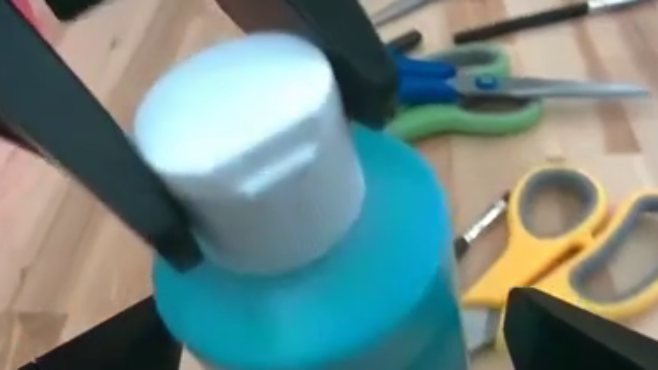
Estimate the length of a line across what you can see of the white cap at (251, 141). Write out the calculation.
Real size ≈ 3.6 cm
Opposite edges: (206, 49), (311, 260)
Apparent size = √((311 - 206)² + (260 - 49)²) = 236 px
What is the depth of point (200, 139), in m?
0.075
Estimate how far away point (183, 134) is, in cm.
7.7
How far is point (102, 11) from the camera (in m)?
0.470
